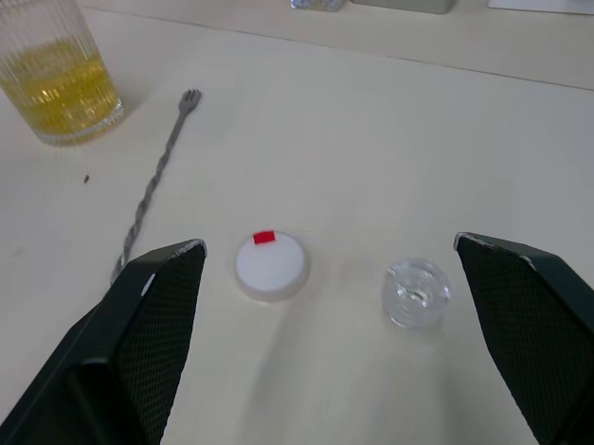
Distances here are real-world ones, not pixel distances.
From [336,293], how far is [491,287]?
4.28 inches

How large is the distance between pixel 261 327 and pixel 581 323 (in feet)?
0.464

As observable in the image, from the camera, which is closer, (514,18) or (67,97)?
(67,97)

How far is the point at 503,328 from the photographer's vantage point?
0.263 ft

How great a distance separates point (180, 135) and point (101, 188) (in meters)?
0.069

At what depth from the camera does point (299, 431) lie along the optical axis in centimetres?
15.1

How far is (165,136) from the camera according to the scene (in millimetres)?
281

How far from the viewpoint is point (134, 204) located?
9.28 inches

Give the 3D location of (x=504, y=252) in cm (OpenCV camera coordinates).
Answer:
(4.5, 0.6, 8.0)

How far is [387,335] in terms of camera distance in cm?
17.3

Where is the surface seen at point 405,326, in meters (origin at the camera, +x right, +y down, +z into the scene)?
(0.051, 0.049, 0.175)

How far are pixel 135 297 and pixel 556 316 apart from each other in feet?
0.241

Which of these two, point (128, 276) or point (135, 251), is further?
point (135, 251)

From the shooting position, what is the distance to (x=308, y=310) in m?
0.185

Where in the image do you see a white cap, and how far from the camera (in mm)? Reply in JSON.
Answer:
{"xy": [268, 265], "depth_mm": 193}

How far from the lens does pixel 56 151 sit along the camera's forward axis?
0.279 m

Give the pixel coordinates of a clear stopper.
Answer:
(416,293)

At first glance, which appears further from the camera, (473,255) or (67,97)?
(67,97)

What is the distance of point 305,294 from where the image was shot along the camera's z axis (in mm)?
190
